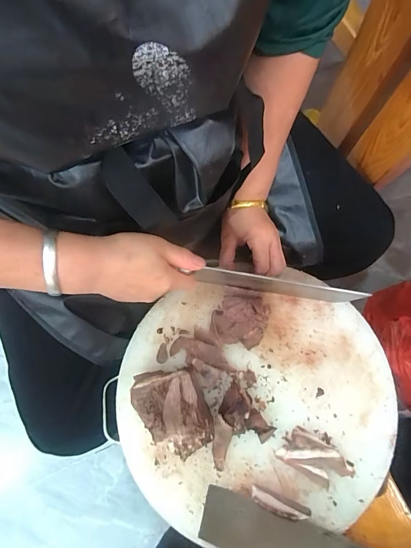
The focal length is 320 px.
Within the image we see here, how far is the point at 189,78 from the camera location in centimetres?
17.7

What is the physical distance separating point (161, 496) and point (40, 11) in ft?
1.532

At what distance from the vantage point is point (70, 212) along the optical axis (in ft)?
1.022

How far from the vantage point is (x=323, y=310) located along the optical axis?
1.486ft

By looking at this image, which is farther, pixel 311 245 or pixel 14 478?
pixel 14 478

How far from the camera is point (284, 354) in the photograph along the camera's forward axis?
441 millimetres

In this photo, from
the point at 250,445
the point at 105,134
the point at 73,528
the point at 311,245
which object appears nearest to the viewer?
the point at 105,134

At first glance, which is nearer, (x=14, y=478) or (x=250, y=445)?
(x=250, y=445)

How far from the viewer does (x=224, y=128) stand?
30.1 centimetres

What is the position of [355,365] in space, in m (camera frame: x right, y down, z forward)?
(0.202, 0.124, 0.437)

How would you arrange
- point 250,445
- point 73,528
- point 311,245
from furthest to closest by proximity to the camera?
1. point 73,528
2. point 311,245
3. point 250,445

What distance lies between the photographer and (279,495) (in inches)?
15.84

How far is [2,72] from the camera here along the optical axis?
0.144 metres

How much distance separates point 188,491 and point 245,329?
0.698ft

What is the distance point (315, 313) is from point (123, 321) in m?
0.269

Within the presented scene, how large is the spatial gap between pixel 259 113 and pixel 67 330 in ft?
1.058

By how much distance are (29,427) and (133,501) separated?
1.666 feet

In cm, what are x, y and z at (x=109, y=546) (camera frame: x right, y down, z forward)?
(-23.0, 65.1, 77.4)

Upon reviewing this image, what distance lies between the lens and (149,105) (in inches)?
7.37

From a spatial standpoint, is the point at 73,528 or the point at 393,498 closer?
the point at 393,498

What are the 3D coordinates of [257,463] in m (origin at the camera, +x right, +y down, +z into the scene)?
(0.067, 0.241, 0.412)

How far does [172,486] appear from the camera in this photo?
0.404m

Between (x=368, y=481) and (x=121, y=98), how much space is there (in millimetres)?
491
